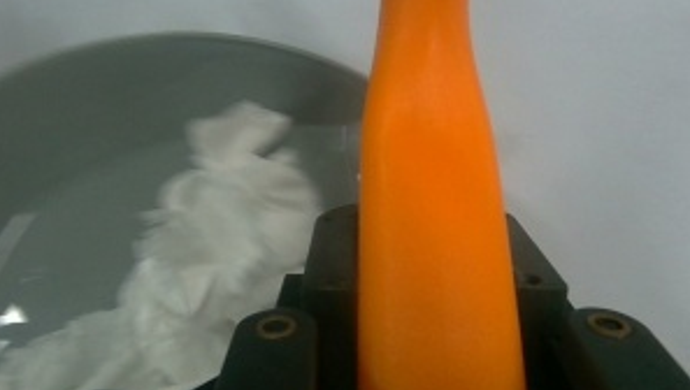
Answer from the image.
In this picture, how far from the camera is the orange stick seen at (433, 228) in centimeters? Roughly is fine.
8 cm
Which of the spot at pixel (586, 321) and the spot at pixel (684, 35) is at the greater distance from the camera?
the spot at pixel (684, 35)
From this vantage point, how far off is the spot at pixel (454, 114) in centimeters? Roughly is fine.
9 cm
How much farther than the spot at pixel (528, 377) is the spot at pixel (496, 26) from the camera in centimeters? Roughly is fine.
11 cm
